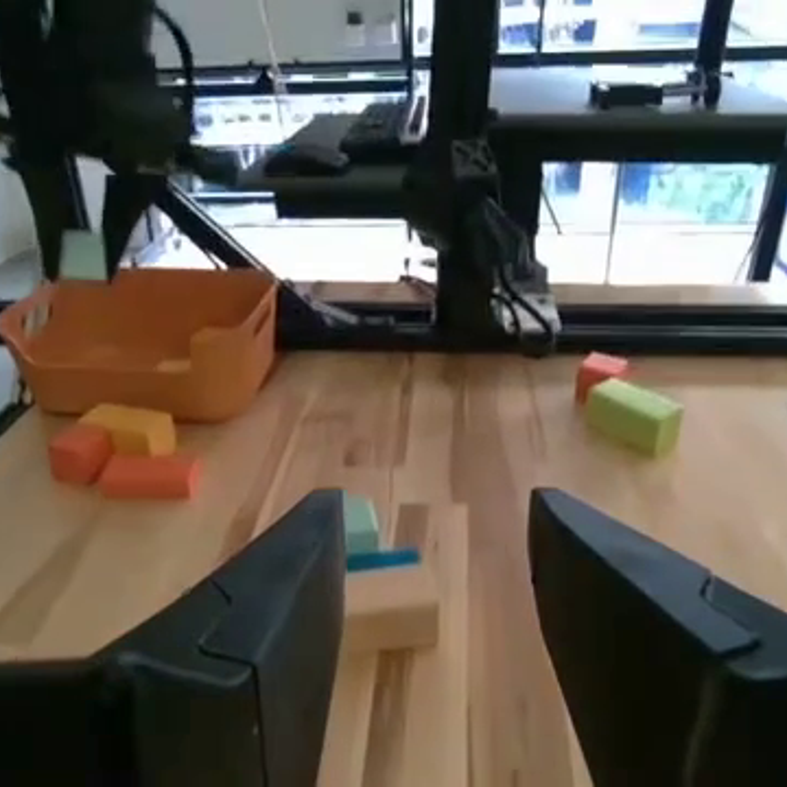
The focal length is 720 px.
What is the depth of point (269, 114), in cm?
304.0
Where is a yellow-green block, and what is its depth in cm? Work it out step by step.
Pixel: (630, 412)
Endpoints: (591, 394), (675, 436)
Span in the image = sqrt((675 - 591)^2 + (436 - 394)^2) = 94 px
True span: about 6.4 cm
Distance from the camera = focal length * true span / span in the image = 720 * 6.4 / 94 = 49.0 cm
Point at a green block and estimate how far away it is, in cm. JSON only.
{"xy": [361, 525], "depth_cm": 39.4}
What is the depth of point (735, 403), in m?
0.56
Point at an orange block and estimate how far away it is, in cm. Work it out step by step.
Pixel: (81, 447)
Endpoints: (49, 454), (110, 454)
Span in the image = 110 - 49 = 61 px
True span: about 3.9 cm
Distance from the camera = focal length * true span / span in the image = 720 * 3.9 / 61 = 46.0 cm
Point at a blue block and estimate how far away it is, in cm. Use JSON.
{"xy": [392, 558], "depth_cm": 38.4}
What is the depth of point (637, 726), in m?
0.07
